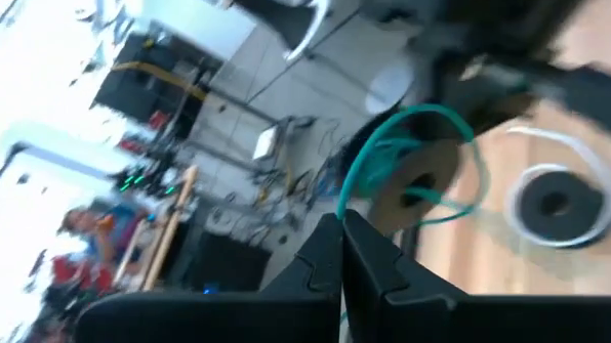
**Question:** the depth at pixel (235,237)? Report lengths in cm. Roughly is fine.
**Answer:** Around 250 cm.

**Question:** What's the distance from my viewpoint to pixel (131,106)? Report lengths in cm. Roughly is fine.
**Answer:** 230 cm from the camera.

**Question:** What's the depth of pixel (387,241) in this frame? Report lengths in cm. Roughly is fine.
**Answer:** Maybe 8 cm.

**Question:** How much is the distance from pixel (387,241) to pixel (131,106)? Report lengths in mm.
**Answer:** Approximately 2575 mm.

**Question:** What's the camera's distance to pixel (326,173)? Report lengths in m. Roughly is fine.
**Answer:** 2.26 m from the camera.

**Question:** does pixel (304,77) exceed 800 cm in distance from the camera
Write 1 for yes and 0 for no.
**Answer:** 0

